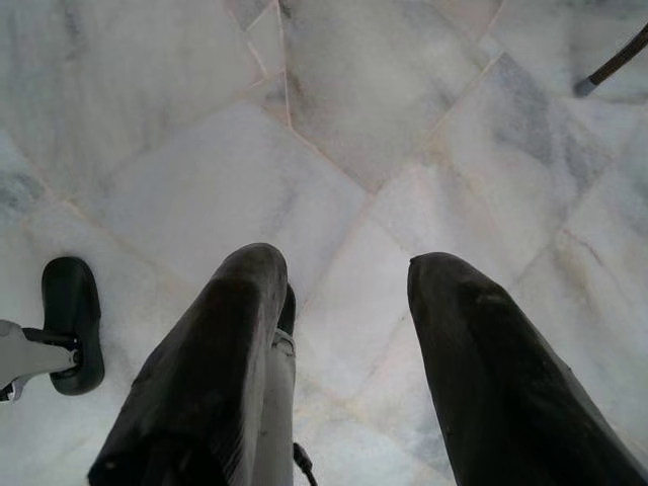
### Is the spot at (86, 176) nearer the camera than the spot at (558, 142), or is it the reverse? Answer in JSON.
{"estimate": "spot at (86, 176)"}

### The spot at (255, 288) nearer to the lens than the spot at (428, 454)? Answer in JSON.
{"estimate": true}

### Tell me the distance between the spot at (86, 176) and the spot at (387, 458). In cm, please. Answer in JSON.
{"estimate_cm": 64.2}

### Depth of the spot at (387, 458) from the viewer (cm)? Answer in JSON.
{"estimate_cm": 65.7}

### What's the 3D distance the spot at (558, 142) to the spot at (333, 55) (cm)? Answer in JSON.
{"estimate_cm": 41.3}

